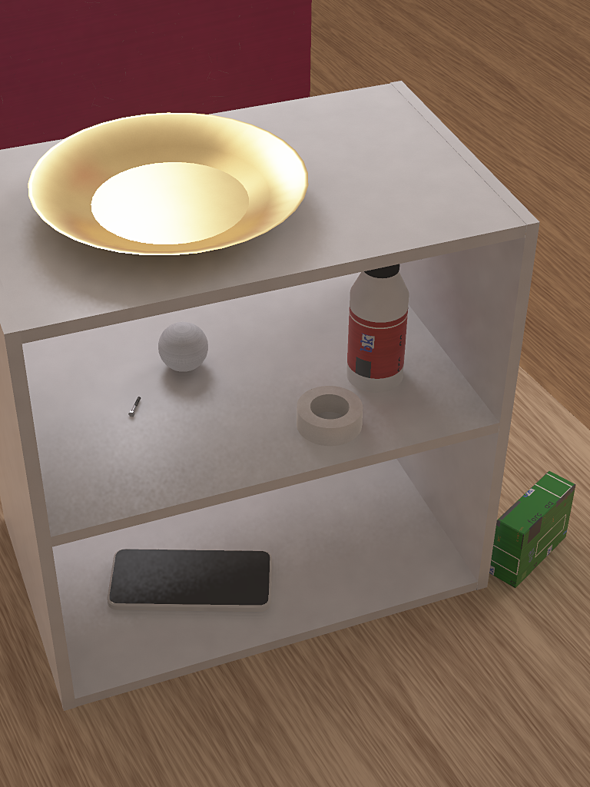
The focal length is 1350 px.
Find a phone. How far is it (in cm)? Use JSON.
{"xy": [190, 580], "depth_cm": 122.4}
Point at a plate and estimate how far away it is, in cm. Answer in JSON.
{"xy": [167, 184], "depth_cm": 102.8}
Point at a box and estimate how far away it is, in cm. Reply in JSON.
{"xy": [531, 529], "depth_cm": 121.0}
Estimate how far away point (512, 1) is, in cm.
388.3
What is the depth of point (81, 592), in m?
1.222
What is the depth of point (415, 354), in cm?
118.6
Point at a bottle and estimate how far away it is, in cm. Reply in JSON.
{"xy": [377, 330], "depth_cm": 110.3}
